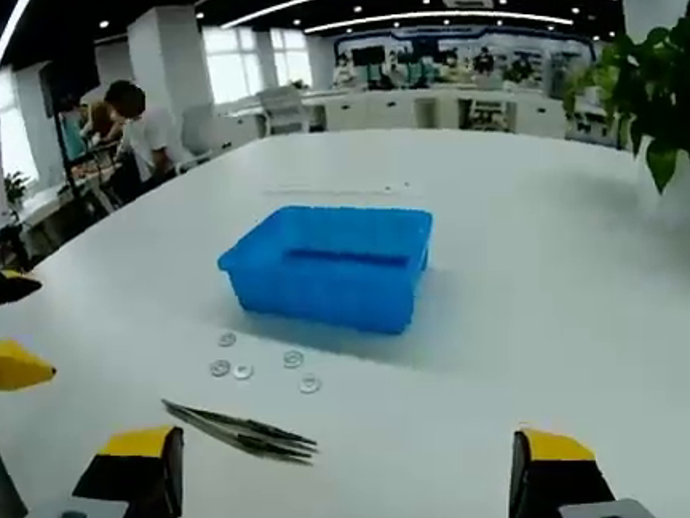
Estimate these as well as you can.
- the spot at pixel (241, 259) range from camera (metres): 0.281
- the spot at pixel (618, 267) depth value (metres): 0.284
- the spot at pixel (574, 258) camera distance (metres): 0.311
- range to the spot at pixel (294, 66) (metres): 4.738
